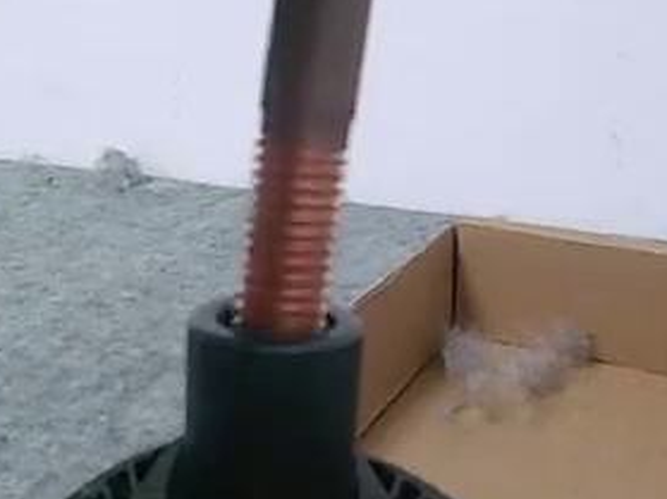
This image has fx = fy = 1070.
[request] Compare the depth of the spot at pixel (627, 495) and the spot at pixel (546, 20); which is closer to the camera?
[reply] The spot at pixel (627, 495), it seems.
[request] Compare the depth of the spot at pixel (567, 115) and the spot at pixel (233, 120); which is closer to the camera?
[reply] The spot at pixel (567, 115), it seems.
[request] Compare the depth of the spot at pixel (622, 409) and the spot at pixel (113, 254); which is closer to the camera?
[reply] The spot at pixel (622, 409), it seems.
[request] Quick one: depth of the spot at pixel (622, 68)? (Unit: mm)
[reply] That's 431 mm.
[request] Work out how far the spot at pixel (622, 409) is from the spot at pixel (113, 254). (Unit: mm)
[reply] Around 242 mm.
